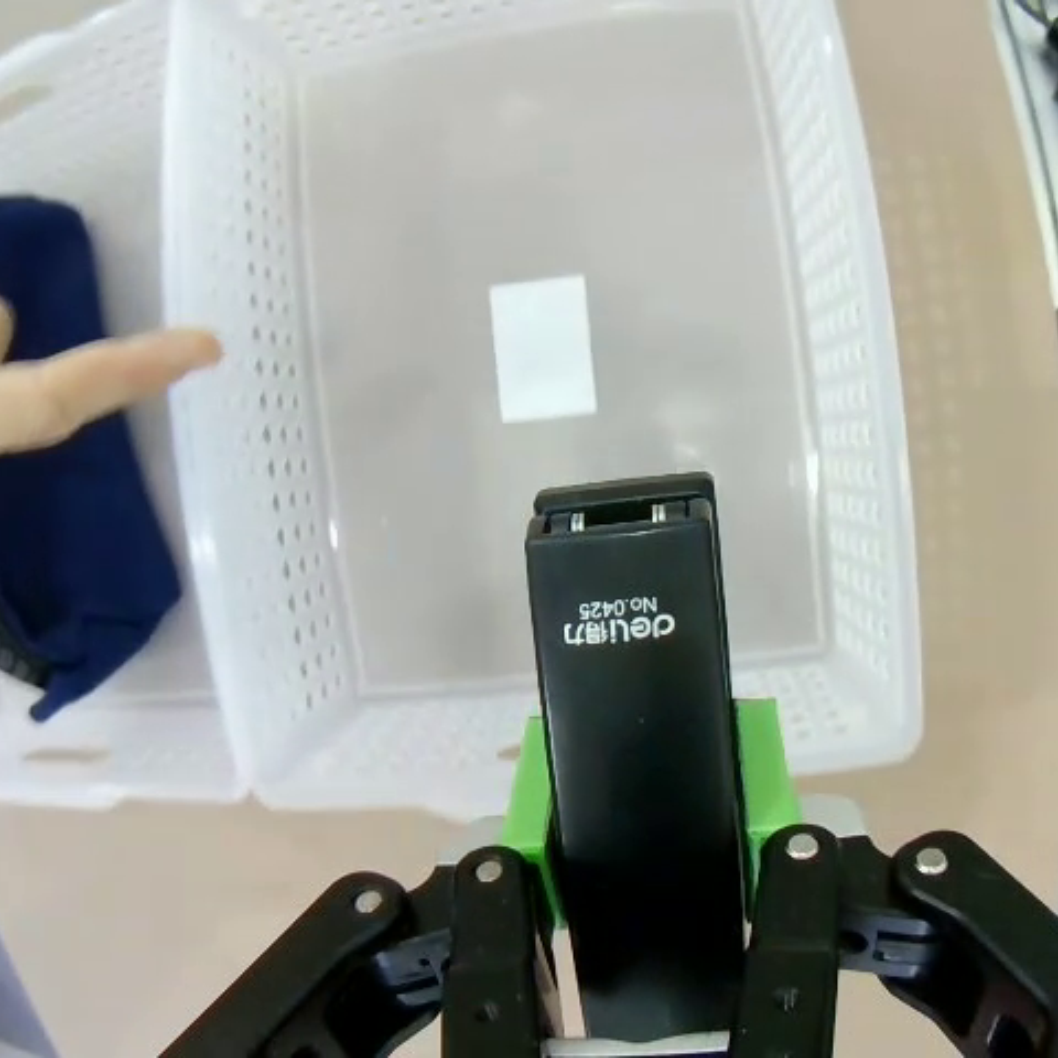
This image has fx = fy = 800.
The span of the white label at 536,318 along its longest direction is 5.1 cm.
The width across the white label at 536,318 works out to 3.5 cm.
